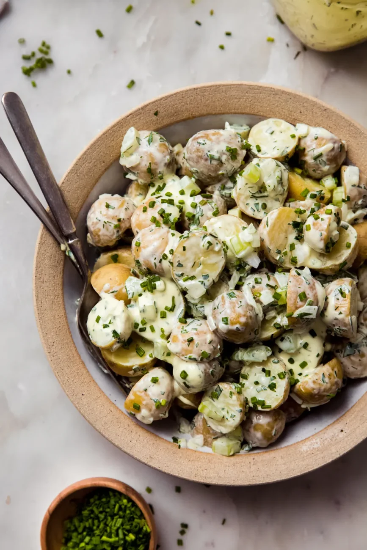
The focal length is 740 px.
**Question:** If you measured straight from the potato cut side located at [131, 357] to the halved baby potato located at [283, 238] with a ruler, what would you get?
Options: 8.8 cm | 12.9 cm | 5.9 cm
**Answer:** 12.9 cm

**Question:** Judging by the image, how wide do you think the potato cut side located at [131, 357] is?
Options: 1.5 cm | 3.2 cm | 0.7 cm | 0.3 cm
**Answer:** 3.2 cm

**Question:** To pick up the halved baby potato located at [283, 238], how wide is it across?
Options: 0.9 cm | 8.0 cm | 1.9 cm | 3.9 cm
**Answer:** 3.9 cm

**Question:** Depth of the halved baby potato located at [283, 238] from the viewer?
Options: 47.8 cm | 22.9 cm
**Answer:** 47.8 cm

